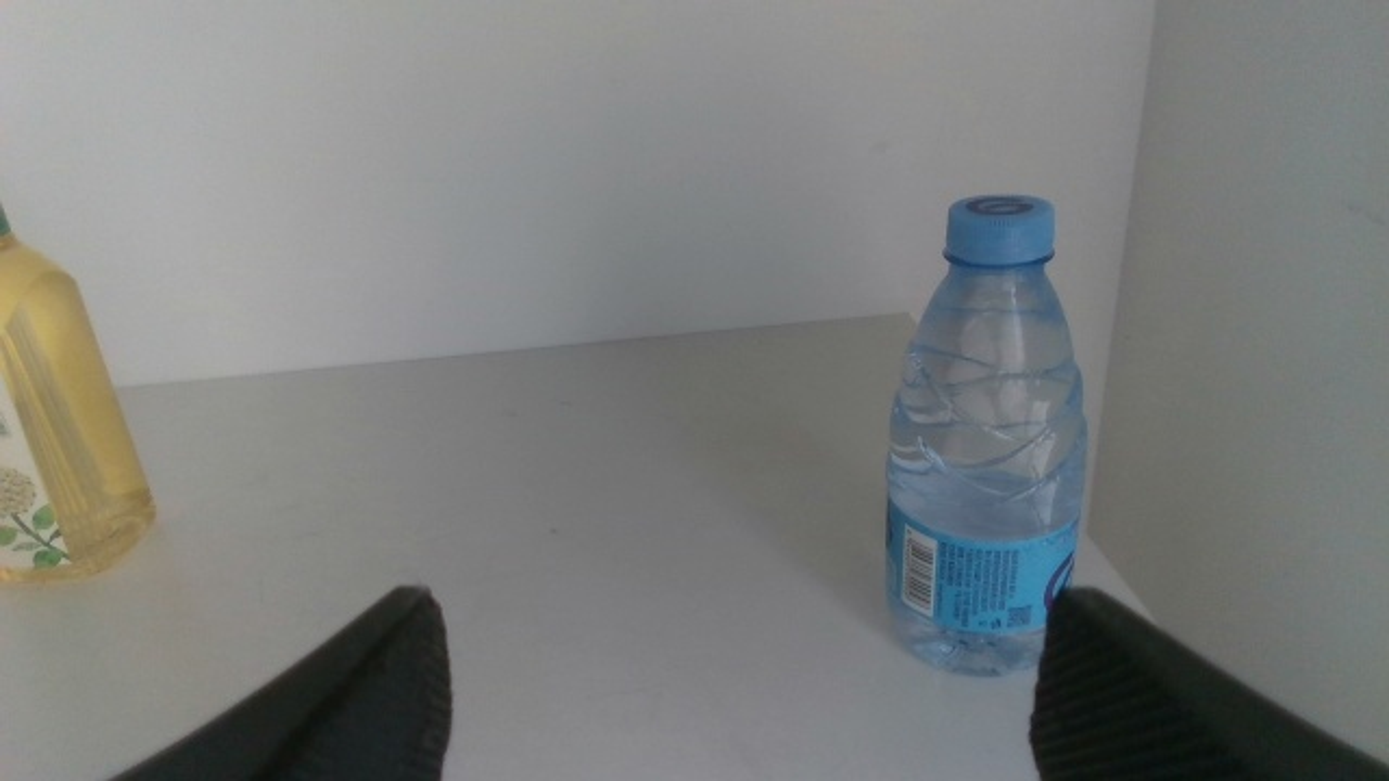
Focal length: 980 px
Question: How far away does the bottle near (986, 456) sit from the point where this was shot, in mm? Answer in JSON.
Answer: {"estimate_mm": 316}

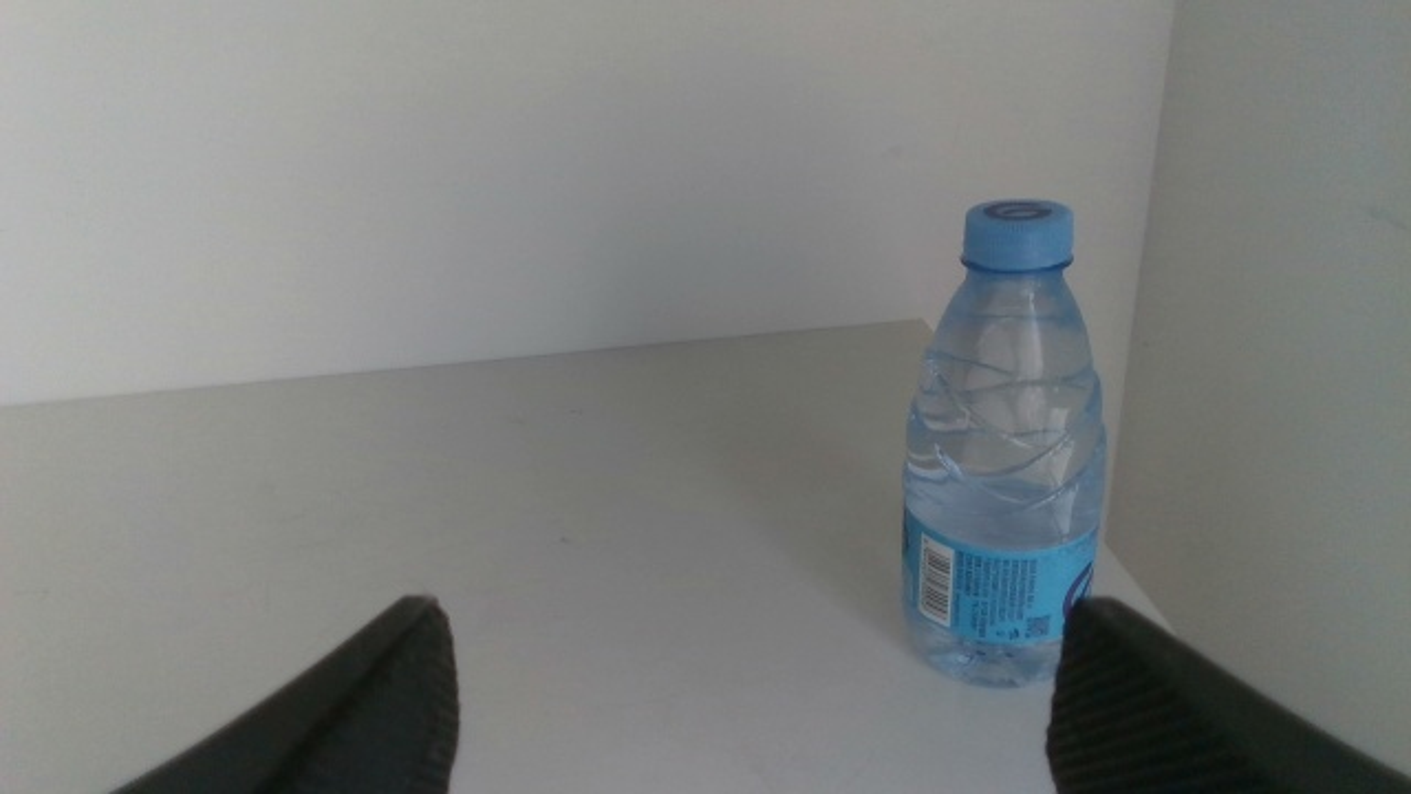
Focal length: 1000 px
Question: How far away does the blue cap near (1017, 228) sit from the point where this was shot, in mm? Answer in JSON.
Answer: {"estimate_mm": 299}

